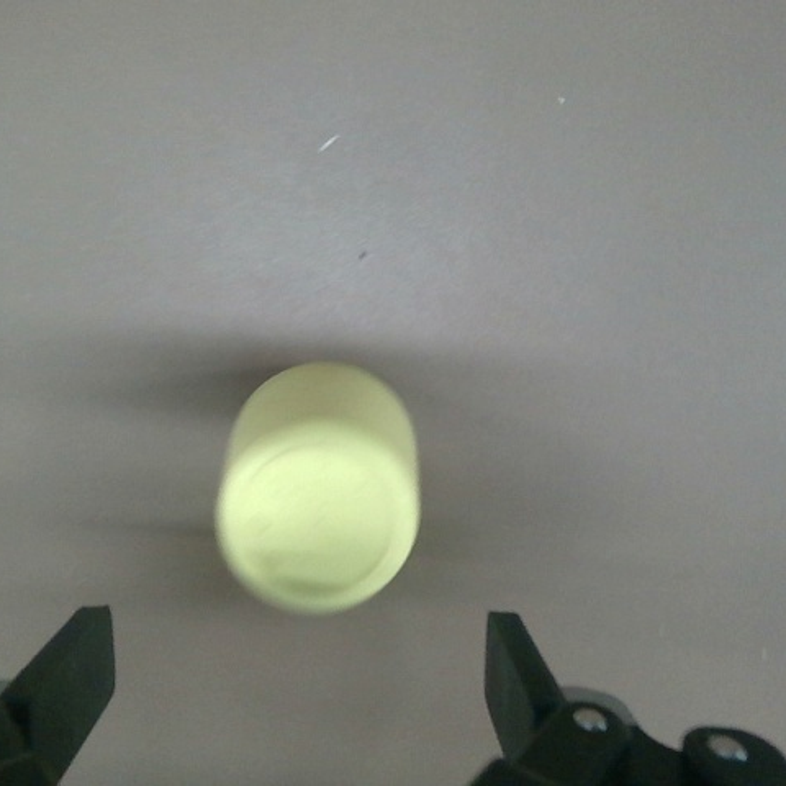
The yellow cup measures fifty-seven millimetres across.
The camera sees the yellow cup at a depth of one hundred seventy-nine millimetres.
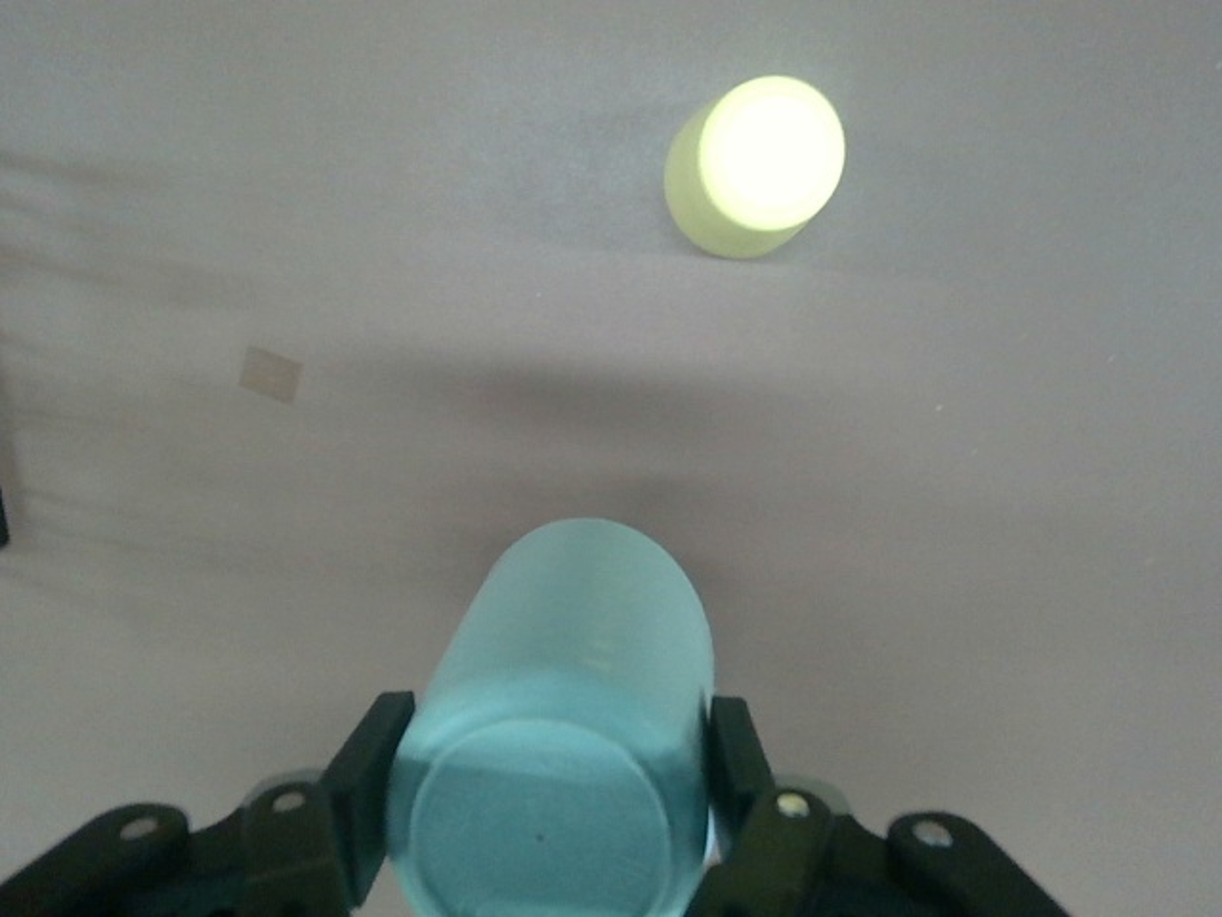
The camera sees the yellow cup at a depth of two hundred eighty-two millimetres.
